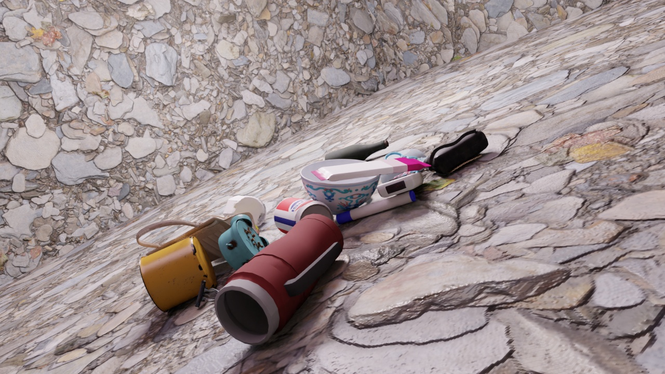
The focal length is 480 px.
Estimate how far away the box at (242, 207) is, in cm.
110.3
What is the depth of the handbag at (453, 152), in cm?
86.1
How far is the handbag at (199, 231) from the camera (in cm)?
86.5
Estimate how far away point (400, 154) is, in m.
0.952
